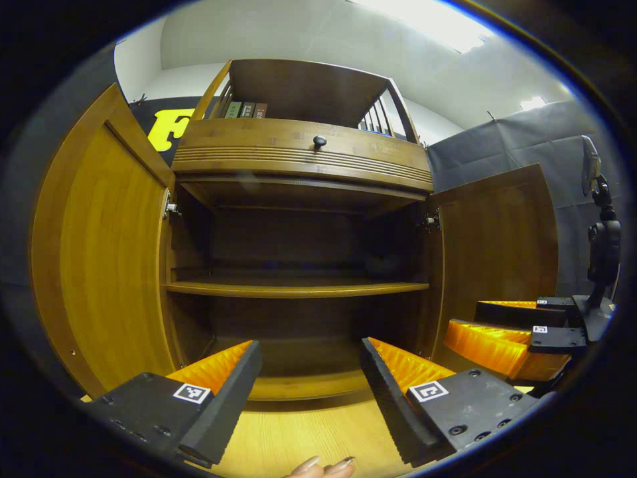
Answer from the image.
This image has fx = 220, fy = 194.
Which of the two, the small knob at x=319, y=142 or the point at x=409, y=109, is further from the camera?
Answer:
The point at x=409, y=109
Which of the two, the open cabinet at x=296, y=226 or the point at x=223, y=161, is further from the camera?
Answer:
The open cabinet at x=296, y=226
Which of the two, the point at x=462, y=276 or the point at x=135, y=243, is further from the camera?
Answer:
The point at x=462, y=276
